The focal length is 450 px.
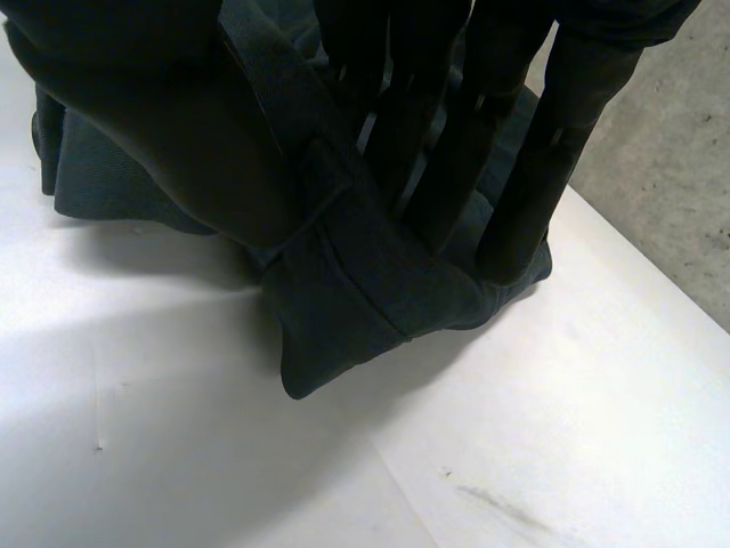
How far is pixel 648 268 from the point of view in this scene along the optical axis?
1.739 ft

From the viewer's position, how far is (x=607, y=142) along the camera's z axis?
576 millimetres

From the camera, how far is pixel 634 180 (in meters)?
0.56

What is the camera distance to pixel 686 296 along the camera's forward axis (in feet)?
1.71

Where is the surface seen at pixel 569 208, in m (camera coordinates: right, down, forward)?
(0.254, -0.075, 0.544)

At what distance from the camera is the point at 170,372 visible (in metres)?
0.21

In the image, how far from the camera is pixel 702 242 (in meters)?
0.52

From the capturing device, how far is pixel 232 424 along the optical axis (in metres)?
0.20

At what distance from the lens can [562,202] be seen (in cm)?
54.9

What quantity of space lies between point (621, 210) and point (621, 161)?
6.2 cm

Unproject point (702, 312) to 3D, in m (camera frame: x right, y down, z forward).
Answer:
(0.391, 0.048, 0.510)

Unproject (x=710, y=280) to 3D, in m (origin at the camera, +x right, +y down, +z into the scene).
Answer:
(0.410, 0.012, 0.523)

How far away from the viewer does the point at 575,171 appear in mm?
606

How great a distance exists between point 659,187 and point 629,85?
0.13 meters
